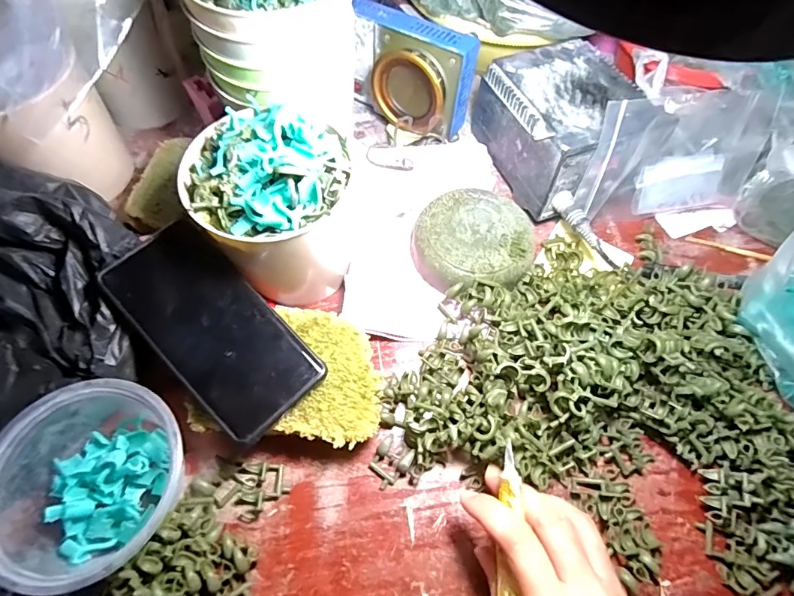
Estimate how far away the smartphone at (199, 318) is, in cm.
31.0
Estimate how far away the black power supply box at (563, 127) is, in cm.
42.4
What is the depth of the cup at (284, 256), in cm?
34.2
